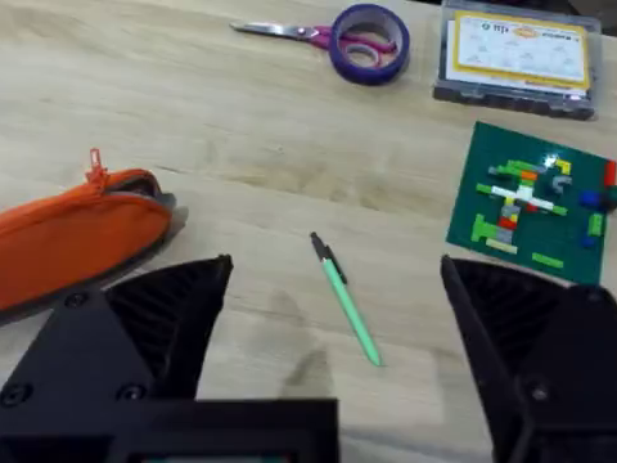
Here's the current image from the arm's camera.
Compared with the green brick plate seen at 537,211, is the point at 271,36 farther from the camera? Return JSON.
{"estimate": true}
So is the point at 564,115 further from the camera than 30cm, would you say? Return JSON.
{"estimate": true}
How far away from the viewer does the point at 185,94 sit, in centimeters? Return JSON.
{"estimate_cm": 56.5}
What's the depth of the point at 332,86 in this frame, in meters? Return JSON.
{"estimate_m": 0.568}
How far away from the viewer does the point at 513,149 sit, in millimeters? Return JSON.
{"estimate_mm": 528}
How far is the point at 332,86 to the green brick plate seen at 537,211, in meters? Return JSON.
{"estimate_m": 0.277}
